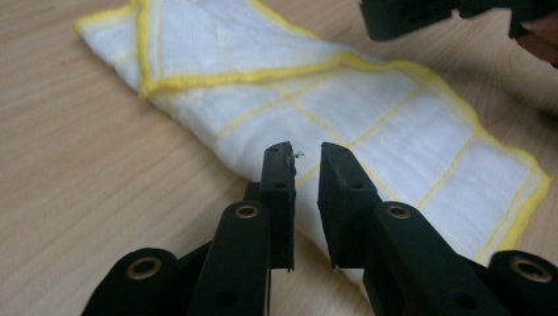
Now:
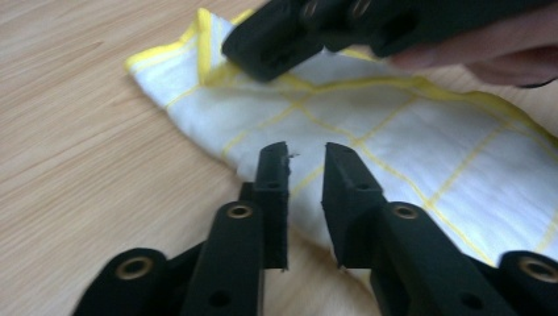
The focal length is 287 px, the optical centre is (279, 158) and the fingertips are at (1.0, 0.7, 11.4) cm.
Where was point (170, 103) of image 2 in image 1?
[118, 60]
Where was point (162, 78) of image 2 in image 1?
[111, 38]
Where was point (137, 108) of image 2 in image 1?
[86, 67]
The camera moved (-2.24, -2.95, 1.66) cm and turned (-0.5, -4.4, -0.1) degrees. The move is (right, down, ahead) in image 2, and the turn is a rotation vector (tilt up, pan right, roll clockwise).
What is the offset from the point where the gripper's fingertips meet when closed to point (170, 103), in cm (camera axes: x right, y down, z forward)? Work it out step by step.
Same point in image 1: (118, 60)
Lens distortion: small
Corrected for the turn = (118, 60) rotated by (0.5, 4.4, 0.1) degrees = (146, 61)
Parallax in y = 61 - 103 = -42 px
Pixels from centre = 61 - 158 = -97 px
Depth = (focal length * move down - pixels from centre * move ahead) / parallax = (287 * (-2.95) - (-97) * 1.66) / (-42) = (-846.65 - (-161.02)) / (-42) = -685.63 / (-42) = 16.3 cm
Right of the camera = (x - centre x) * depth / focal length = (170 - 279) * 16.3 / 287 = -6.2 cm
Down from the camera = (y - centre y) * depth / focal length = (103 - 158) * 16.3 / 287 = -3.1 cm
Offset = (right, down, depth) - fingertips = (-6.2, -3.1, 16.3) - (1.0, 0.7, 11.4) = (-7.2, -3.8, 4.9) cm
If I closed now, would that point be between the fingertips? no
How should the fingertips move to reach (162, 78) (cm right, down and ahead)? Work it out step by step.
Same point in image 1: (111, 38)
Lens distortion: small
Corrected for the turn = (111, 38) rotated by (0.5, 4.4, 0.1) degrees = (139, 40)
Parallax in y = 40 - 78 = -38 px
Pixels from centre = 40 - 158 = -118 px
Depth = (focal length * move down - pixels from centre * move ahead) / parallax = (287 * (-2.95) - (-118) * 1.66) / (-38) = (-846.65 - (-195.88)) / (-38) = -650.77 / (-38) = 17.1 cm
Right of the camera = (x - centre x) * depth / focal length = (162 - 279) * 17.1 / 287 = -7.0 cm
Down from the camera = (y - centre y) * depth / focal length = (78 - 158) * 17.1 / 287 = -4.8 cm
Offset = (right, down, depth) - fingertips = (-7.0, -4.8, 17.1) - (1.0, 0.7, 11.4) = (-8.0, -5.5, 5.7) cm
If I closed now, would that point be between the fingertips? no
